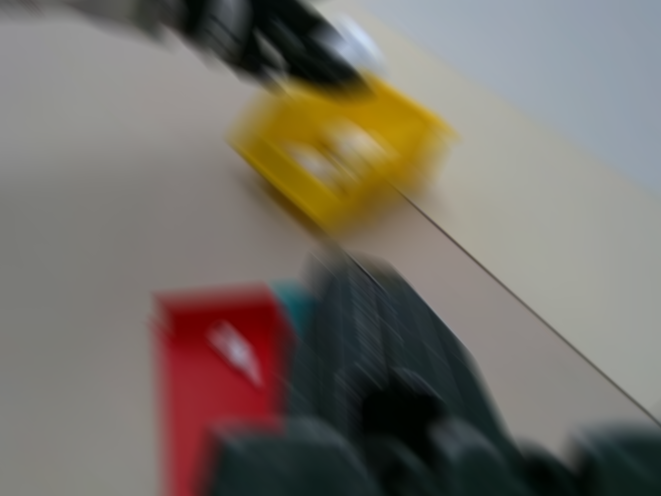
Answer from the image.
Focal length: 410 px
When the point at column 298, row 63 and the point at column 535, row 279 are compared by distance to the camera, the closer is the point at column 298, row 63.
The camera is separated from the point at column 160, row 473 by twenty-one centimetres.
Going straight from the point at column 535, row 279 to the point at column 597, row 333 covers seven centimetres.
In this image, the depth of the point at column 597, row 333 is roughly thirty-five centimetres.
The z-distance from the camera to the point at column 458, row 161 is fifty-one centimetres.
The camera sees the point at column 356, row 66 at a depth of thirty-three centimetres.
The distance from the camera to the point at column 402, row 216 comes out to forty-one centimetres.
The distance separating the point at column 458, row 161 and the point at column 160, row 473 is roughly forty-five centimetres.
